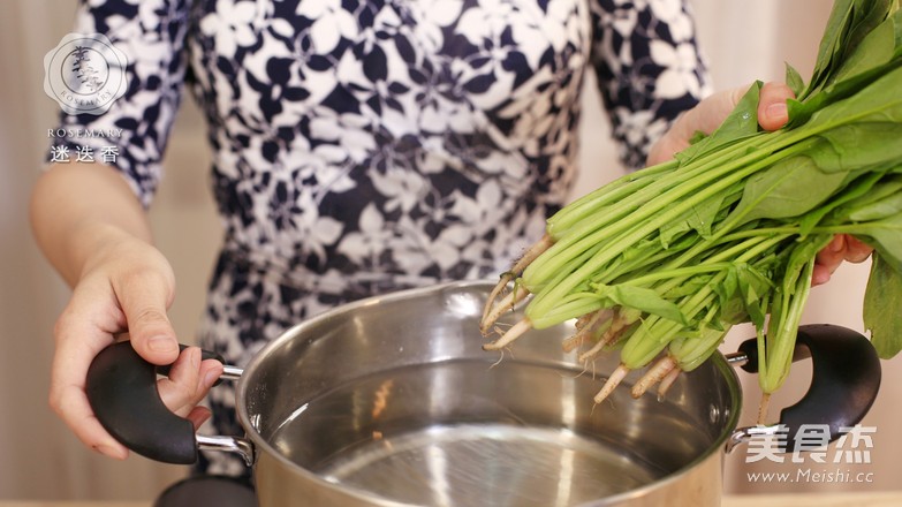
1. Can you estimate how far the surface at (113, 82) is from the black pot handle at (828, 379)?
50.1 cm
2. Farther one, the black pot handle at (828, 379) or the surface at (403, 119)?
the surface at (403, 119)
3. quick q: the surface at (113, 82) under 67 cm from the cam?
no
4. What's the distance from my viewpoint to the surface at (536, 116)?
94.3 cm
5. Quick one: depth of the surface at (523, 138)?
95.0 cm
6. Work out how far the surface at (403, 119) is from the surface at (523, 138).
8.6 cm
